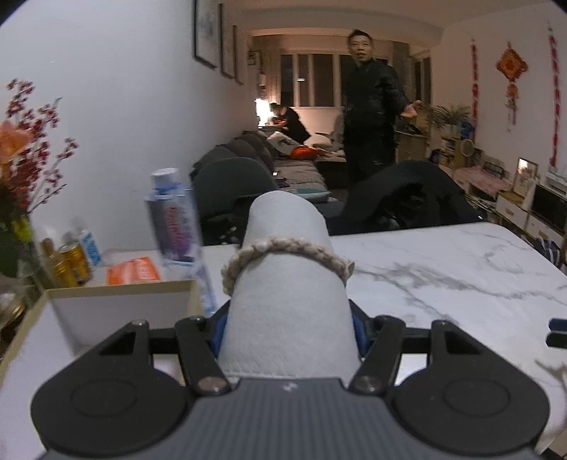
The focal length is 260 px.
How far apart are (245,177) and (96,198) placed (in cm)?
68.5

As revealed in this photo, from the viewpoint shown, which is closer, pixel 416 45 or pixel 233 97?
pixel 233 97

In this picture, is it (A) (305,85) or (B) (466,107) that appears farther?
(A) (305,85)

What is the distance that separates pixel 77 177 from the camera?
1.602 ft

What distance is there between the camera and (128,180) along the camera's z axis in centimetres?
73.9

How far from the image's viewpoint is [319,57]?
3982 millimetres

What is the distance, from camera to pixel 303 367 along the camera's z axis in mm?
72

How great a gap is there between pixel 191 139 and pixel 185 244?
1196 mm

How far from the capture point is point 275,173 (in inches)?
103.17

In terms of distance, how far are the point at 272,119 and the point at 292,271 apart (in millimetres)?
4249

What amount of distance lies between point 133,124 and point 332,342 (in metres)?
0.966

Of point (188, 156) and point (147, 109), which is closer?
point (147, 109)

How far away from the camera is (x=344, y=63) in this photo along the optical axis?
3.980m

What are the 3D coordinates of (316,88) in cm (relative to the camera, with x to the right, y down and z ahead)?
(48.6, -283.1, 424.9)

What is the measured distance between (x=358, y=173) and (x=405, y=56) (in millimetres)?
3724

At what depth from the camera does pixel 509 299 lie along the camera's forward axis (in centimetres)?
37.9

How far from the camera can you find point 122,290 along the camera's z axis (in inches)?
10.44

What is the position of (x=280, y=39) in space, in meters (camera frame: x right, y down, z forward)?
(-0.179, -3.627, 3.682)

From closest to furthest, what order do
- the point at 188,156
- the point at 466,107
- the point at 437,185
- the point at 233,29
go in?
the point at 437,185, the point at 188,156, the point at 233,29, the point at 466,107

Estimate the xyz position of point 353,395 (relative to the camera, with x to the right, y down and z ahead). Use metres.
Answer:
(0.015, 0.036, 0.054)

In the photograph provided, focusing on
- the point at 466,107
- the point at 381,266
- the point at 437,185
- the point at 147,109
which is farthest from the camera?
the point at 466,107

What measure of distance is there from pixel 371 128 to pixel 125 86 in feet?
4.447

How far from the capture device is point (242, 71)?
272.9 centimetres
